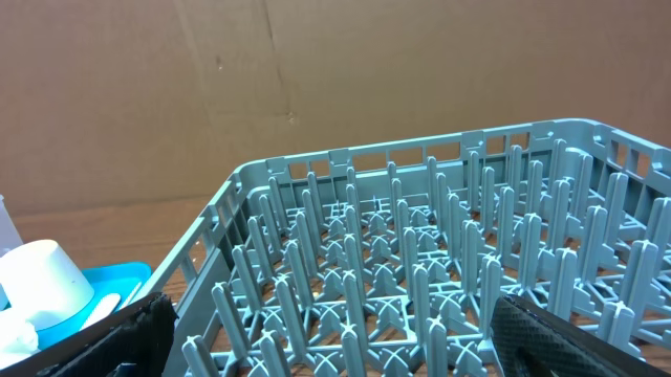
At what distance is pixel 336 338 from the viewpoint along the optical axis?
0.999 feet

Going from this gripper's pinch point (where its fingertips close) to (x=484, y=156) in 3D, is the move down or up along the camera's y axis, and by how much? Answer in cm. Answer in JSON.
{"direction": "up", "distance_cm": 7.7}

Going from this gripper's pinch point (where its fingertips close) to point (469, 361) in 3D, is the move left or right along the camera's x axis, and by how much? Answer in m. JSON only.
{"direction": "right", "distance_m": 0.100}

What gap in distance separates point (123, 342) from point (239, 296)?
1.002 feet

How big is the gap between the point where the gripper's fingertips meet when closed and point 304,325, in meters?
0.246

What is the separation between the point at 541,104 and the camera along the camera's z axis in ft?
1.796

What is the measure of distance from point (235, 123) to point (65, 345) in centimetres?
58.2

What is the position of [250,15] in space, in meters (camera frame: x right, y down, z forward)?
(-0.130, -0.271, 0.533)

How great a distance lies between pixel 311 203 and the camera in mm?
464

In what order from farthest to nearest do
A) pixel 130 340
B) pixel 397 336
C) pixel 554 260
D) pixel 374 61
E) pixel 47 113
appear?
pixel 47 113, pixel 374 61, pixel 554 260, pixel 397 336, pixel 130 340

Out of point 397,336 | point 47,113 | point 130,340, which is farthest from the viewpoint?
point 47,113

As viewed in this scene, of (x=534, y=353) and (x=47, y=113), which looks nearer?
(x=534, y=353)

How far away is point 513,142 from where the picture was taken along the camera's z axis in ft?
1.562

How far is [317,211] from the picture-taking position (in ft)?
1.600

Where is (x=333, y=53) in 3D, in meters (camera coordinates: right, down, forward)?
(0.002, -0.214, 0.546)

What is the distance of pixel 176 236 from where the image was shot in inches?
21.77

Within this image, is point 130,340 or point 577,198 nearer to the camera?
point 130,340

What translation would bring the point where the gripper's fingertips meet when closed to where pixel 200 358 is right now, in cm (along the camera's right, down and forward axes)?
(-9.9, 9.5, 16.0)

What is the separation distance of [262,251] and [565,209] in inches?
13.09

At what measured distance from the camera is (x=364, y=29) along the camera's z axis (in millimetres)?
526

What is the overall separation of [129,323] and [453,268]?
1.176 ft

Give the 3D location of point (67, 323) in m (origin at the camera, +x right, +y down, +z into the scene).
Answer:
(-0.309, 0.159, 0.394)

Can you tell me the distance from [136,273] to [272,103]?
0.335 metres

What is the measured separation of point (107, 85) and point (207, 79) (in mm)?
191

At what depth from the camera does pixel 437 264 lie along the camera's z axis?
369mm

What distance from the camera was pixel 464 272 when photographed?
32.7 centimetres
